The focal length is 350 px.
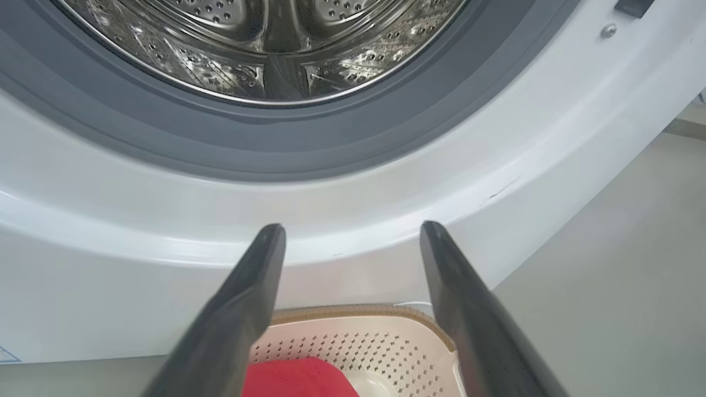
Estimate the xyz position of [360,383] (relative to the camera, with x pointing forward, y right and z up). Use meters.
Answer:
(0.470, 0.011, -0.254)

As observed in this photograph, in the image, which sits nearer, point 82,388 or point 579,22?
point 579,22

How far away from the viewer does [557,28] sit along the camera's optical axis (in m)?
0.21

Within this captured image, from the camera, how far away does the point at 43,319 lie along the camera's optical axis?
12.65 inches

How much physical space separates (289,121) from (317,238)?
0.357ft

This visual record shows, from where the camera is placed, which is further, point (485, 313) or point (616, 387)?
point (616, 387)

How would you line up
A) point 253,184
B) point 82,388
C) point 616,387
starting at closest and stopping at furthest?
point 253,184 → point 82,388 → point 616,387

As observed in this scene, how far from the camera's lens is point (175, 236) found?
282mm

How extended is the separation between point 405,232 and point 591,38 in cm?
19.8

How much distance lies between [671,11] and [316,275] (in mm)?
332

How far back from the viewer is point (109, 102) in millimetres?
204

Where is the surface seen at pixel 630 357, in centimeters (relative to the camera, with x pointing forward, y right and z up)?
(63.5, 52.7, -30.3)

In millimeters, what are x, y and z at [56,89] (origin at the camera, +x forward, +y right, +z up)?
(184, -163, 60)

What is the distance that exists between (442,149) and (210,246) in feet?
0.68

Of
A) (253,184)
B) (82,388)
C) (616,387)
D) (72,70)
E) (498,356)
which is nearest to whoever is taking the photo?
(498,356)

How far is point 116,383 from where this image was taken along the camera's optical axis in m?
0.40

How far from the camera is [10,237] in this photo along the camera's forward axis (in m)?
0.23

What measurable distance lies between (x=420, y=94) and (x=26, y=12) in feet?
0.79

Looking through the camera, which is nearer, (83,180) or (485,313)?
(485,313)

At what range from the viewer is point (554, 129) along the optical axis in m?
0.27

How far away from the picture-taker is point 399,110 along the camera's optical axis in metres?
0.25

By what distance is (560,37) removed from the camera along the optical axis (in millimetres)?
217

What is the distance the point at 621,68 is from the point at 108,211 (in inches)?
15.15
